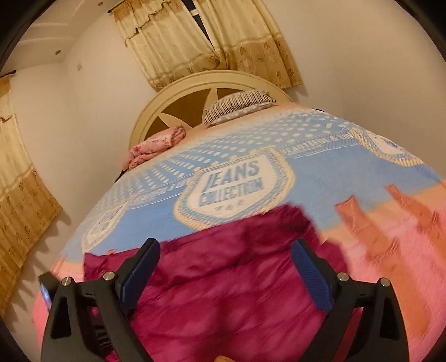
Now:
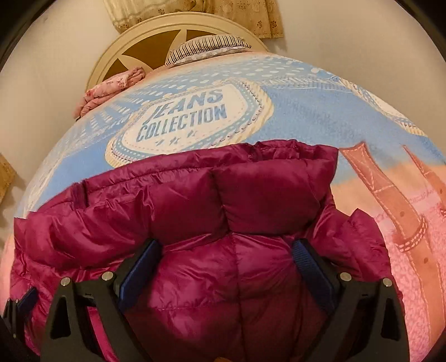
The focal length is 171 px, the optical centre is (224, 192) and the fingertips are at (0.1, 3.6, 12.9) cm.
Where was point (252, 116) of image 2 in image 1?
[280, 187]
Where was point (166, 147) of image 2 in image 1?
[224, 212]
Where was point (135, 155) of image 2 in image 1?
[200, 217]
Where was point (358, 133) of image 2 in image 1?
[351, 189]
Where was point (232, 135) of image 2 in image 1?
[268, 204]
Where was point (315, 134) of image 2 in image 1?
[320, 196]
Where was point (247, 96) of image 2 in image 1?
[276, 168]
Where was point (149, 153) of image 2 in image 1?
[211, 216]
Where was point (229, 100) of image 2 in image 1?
[264, 173]
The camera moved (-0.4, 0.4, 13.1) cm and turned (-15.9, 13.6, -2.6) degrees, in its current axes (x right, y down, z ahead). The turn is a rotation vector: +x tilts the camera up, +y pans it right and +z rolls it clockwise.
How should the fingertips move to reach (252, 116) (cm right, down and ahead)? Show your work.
In image 1: (280, 187)
Lens distortion: too large to triangulate
Estimated depth ~ 23.4 cm
Right of the camera ~ 4.1 cm
Down from the camera ~ -11.3 cm
Offset = (right, down, depth) - fingertips = (4.1, -11.3, 23.4) - (0.1, 3.6, 12.9) = (4.0, -14.9, 10.5) cm
Between the fingers? no
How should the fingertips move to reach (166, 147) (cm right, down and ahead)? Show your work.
In image 1: (224, 212)
Lens distortion: too large to triangulate
Estimated depth ~ 22.9 cm
Right of the camera ~ -8.3 cm
Down from the camera ~ -6.4 cm
Offset = (right, down, depth) - fingertips = (-8.3, -6.4, 22.9) - (0.1, 3.6, 12.9) = (-8.4, -10.0, 10.0) cm
Between the fingers? no
